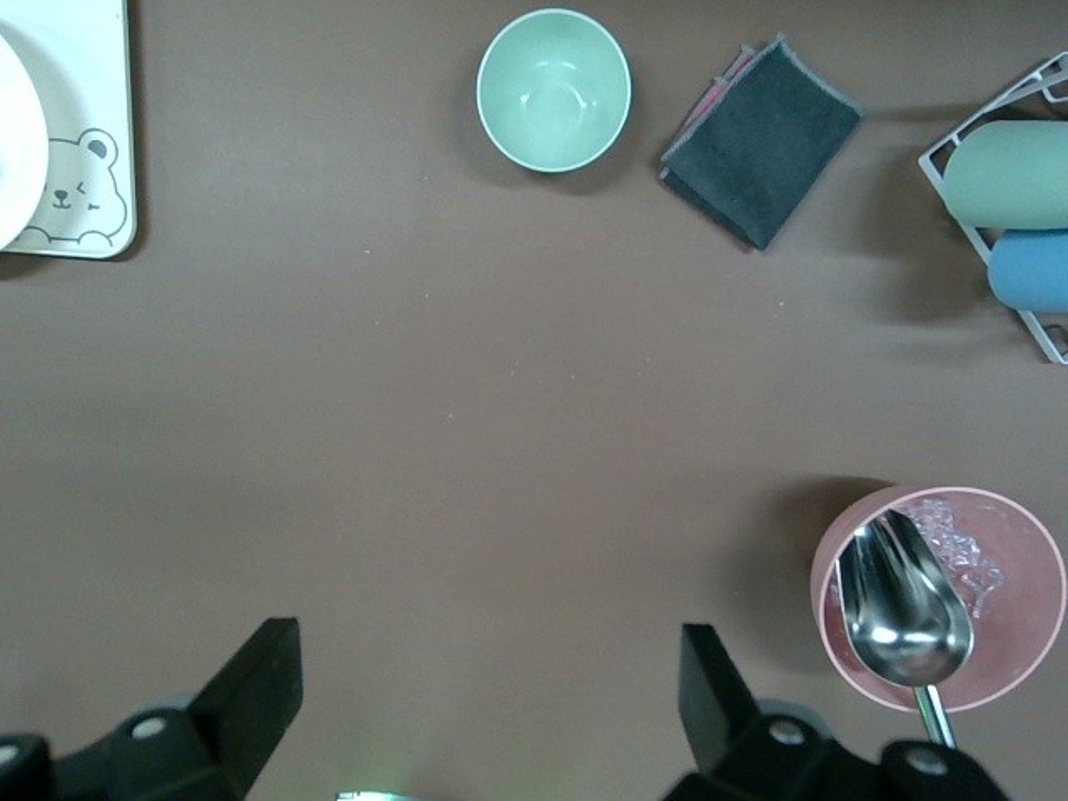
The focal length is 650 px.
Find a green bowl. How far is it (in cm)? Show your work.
Location: (554, 75)
Edge pixels: (478, 90), (629, 90)
Span in the image = 629 - 478 = 151 px
True span ≈ 12.1 cm
Depth = focal length * true span / span in the image = 650 * 12.1 / 151 = 52.1 cm
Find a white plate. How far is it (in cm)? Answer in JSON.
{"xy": [30, 137], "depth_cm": 56.3}
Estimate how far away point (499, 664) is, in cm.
63.9
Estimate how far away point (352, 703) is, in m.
0.651
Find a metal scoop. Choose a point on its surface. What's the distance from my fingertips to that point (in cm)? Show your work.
Where the fingertips would meet: pixel (495, 638), depth ≈ 16.4 cm
Metal scoop: pixel (910, 629), depth ≈ 55.0 cm
Ahead = object depth - fingertip depth = 55.0 - 16.4 = 38.6 cm
Right of the fingertips ≈ 33.1 cm
Down from the fingertips ≈ 13.5 cm
Straight-line distance = sqrt(ahead^2 + right^2 + down^2) = sqrt(38.6^2 + 33.1^2 + 13.5^2) = 52.6 cm
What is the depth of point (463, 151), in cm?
56.1
